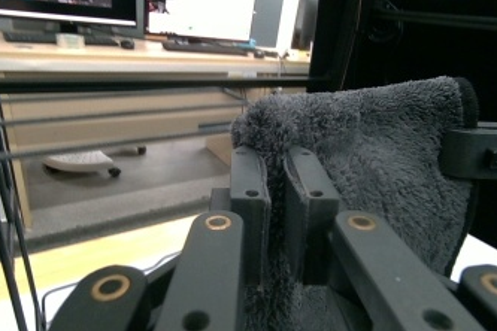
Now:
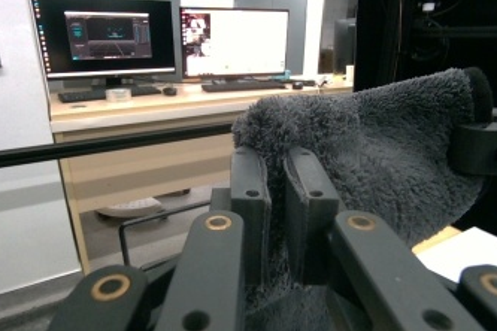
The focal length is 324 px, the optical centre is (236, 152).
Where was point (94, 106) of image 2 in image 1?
[42, 49]
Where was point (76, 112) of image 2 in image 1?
[21, 52]
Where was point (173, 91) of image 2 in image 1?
[131, 45]
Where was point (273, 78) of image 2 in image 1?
[237, 45]
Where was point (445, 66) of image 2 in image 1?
[397, 49]
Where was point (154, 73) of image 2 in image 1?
[113, 25]
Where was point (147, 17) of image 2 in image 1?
out of view
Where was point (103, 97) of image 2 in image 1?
[53, 41]
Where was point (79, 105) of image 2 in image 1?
[25, 45]
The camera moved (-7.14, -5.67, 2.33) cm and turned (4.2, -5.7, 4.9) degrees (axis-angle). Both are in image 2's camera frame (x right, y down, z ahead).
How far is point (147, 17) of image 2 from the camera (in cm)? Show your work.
Same point in image 1: out of view, so can't triangulate
Depth by eye ≈ 157.9 cm
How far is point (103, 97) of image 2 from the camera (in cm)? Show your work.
Same point in image 1: (53, 41)
Lens distortion: small
Without the rotation = (53, 41) rotated by (-4.2, 5.7, -4.9) degrees = (89, 85)
Shift in x = 89 - 103 = -14 px
Pixels from centre = 89 - 236 = -147 px
Depth = (focal length × move right - pixels from centre × move ahead) / shift = (324 × (-7.14) - (-147) × 2.33) / (-14) = (-2313.36 - (-342.51)) / (-14) = -1970.85 / (-14) = 140.8 cm
